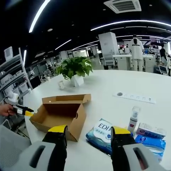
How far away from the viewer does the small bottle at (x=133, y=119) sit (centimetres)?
18.6 centimetres.
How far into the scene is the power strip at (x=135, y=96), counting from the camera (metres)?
Approximately 0.399 metres.
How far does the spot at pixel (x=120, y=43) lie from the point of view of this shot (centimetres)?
Its depth is about 513.8 centimetres.
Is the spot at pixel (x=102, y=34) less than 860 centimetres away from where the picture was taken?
Yes.
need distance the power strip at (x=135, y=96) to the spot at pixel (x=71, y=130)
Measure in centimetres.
Just about 41.4 centimetres.
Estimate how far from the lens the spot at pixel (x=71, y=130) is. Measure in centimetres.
Roughly 22.0 centimetres.
